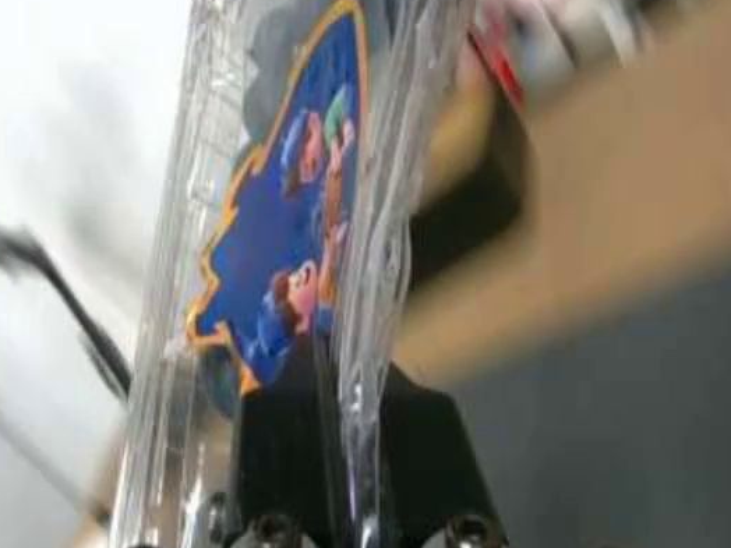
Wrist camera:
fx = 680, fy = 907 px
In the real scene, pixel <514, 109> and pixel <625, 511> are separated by 0.311 metres, point to point.
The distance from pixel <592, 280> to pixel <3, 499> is 1.112 metres.
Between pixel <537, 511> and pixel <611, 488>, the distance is 0.040 metres.
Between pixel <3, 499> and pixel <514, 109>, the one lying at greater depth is pixel <3, 499>.
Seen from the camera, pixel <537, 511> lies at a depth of 0.369 metres.
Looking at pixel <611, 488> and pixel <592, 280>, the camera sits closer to pixel <611, 488>.
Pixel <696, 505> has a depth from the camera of 0.314 metres.
